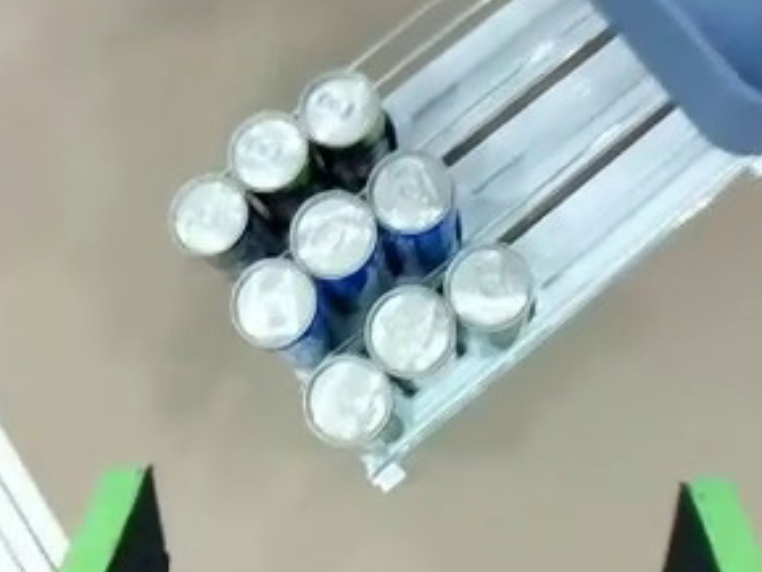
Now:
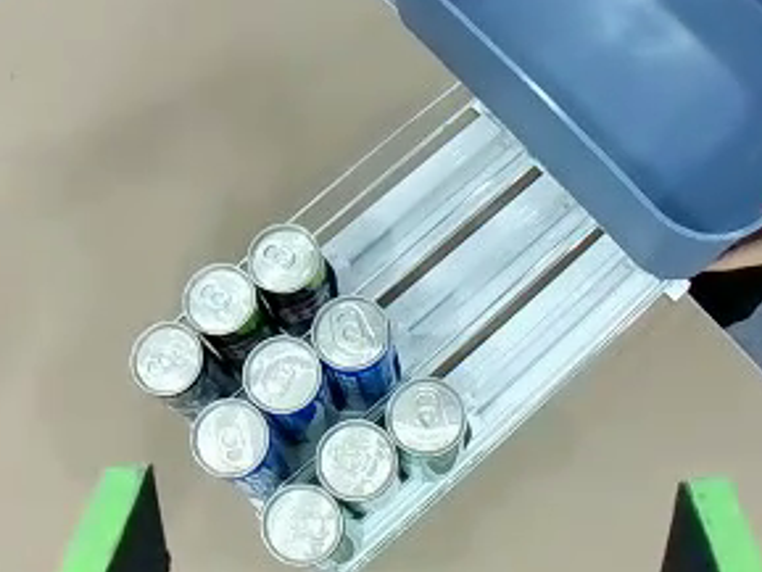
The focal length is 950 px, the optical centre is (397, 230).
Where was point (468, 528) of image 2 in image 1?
[527, 412]
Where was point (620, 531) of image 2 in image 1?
[691, 424]
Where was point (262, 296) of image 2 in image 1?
[315, 150]
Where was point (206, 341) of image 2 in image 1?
[252, 198]
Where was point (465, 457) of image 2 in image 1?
[527, 334]
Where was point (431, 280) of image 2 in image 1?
[497, 141]
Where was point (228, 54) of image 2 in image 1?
out of view
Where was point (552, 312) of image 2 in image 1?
[628, 181]
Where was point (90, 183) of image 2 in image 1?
[135, 30]
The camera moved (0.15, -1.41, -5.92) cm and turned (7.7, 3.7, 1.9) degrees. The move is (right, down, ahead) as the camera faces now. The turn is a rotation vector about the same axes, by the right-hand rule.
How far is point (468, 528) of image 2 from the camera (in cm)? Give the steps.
Match in image 1: (527, 412)
Lens distortion: too large to triangulate
Depth ≈ 70.0 cm
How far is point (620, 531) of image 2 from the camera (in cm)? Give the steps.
Match in image 1: (691, 424)
Lens distortion: too large to triangulate
Depth ≈ 69.2 cm
